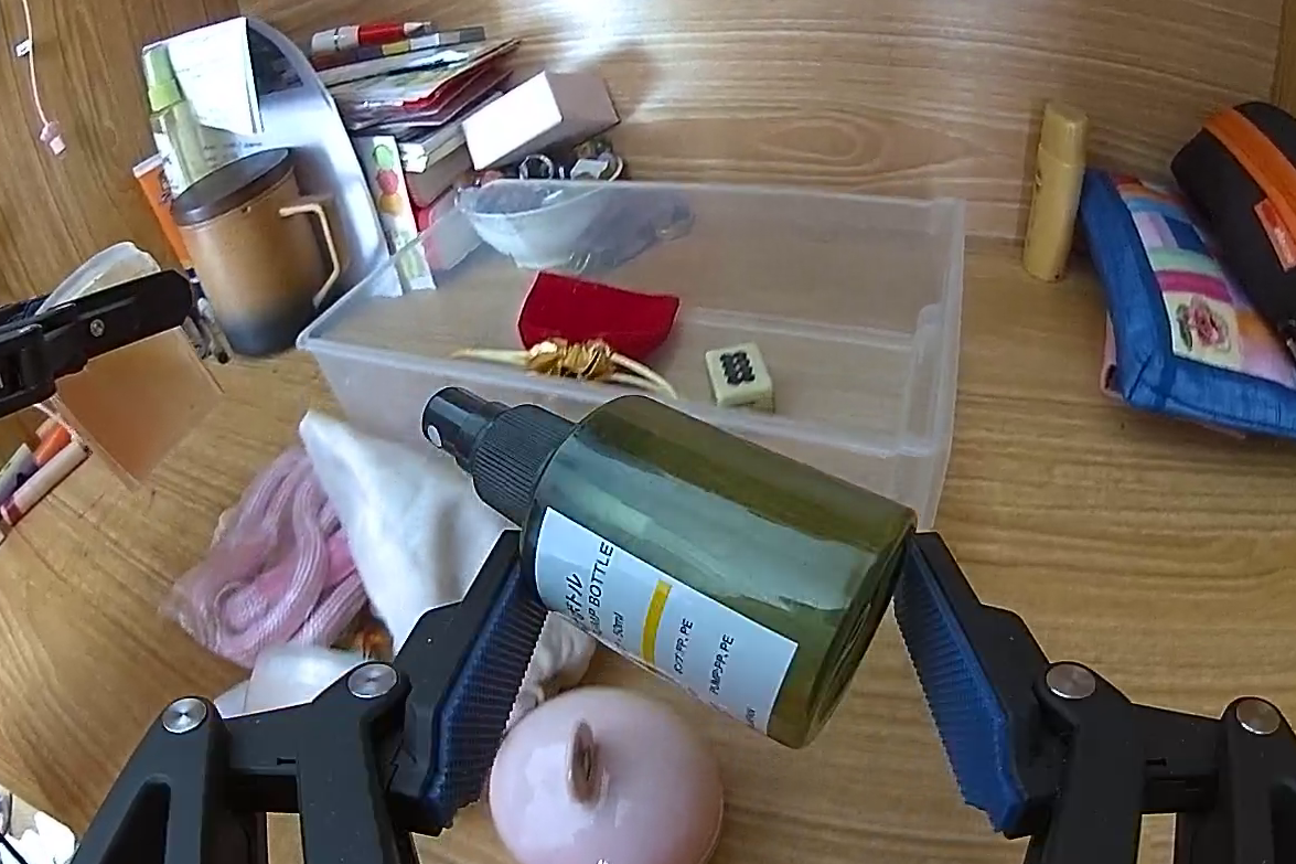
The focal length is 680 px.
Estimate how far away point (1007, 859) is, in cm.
14.5
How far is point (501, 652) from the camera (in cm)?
8.7
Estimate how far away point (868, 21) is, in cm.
35.5
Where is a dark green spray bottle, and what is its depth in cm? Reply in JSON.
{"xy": [693, 540], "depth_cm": 9.0}
